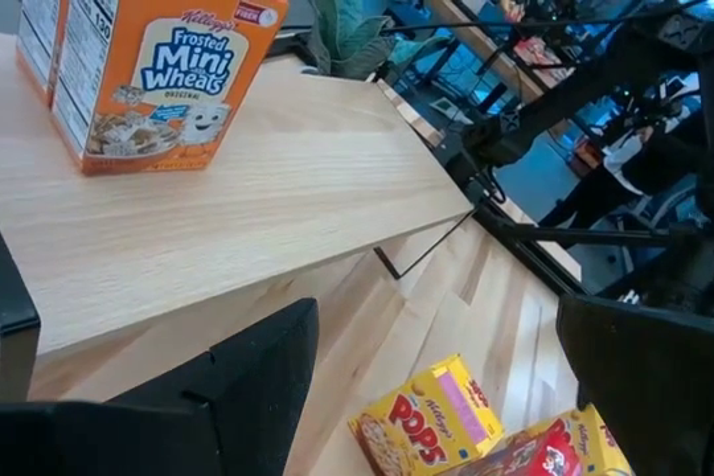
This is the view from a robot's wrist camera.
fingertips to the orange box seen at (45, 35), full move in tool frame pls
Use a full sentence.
In the end effector's own frame, reaching the orange box seen at (45, 35) takes a move of 0.183 m to the left, 0.080 m up and 0.132 m forward.
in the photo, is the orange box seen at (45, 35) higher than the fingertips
Yes.
